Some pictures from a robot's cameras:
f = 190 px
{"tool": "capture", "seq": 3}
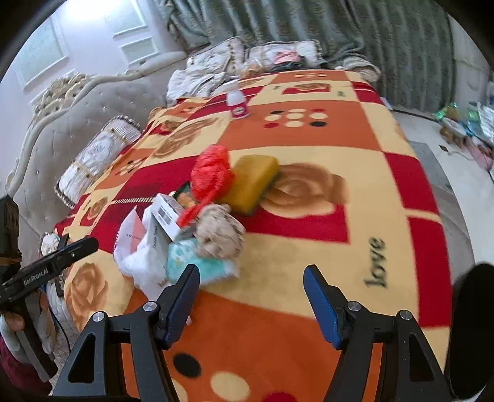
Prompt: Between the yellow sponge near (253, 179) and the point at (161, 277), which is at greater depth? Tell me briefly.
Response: The yellow sponge near (253, 179) is farther.

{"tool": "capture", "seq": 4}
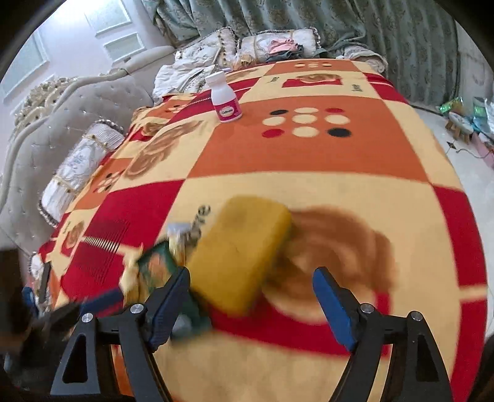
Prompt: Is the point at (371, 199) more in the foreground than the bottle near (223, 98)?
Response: yes

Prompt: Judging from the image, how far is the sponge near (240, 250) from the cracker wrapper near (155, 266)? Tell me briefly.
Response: Approximately 8.1 cm.

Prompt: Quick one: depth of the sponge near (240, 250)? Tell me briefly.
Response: Depth: 13.9 cm.

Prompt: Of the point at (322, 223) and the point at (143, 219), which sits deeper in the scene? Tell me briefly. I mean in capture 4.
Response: I'd go with the point at (143, 219).

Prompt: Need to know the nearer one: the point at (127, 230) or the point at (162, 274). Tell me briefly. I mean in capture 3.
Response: The point at (162, 274) is closest.

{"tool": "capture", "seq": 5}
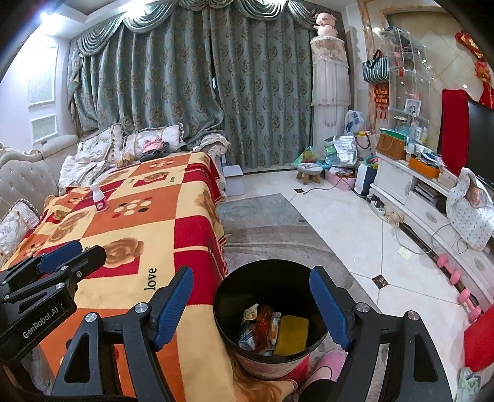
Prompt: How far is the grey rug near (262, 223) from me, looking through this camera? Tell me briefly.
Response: Looks like 126.8 cm.

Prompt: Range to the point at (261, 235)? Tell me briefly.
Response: 115.3 cm.

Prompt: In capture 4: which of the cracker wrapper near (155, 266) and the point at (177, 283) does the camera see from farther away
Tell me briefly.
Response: The cracker wrapper near (155, 266) is further.

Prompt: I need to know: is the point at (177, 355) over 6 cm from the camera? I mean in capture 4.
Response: yes

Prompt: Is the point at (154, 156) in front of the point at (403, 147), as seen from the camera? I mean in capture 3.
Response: no

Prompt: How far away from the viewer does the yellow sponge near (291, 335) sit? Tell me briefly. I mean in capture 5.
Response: Estimated at 32.5 cm.

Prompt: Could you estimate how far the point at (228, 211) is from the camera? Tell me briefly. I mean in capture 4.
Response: It's roughly 16.7 cm from the lens.

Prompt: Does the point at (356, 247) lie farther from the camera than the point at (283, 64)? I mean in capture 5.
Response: no

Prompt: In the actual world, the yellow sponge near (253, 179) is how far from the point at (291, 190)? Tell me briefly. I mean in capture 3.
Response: Roughly 5.3 cm in a straight line.

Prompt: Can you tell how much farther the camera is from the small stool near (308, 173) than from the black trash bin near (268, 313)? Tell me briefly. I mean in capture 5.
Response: Something like 136.2 cm.

